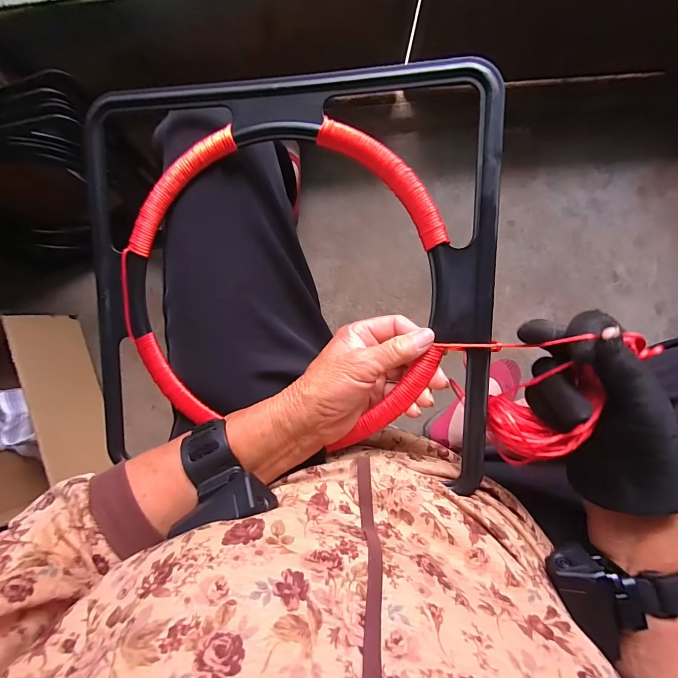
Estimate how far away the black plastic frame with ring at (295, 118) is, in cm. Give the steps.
Edges: (465, 56), (465, 496)
True span ≈ 36.4 cm
Span in pixels = 496 − 56 = 440 px
Focal length ≈ 360 px
Distance from the camera = focal length × true span ÷ span in pixels = 360 × 36.4 ÷ 440 = 29.8 cm
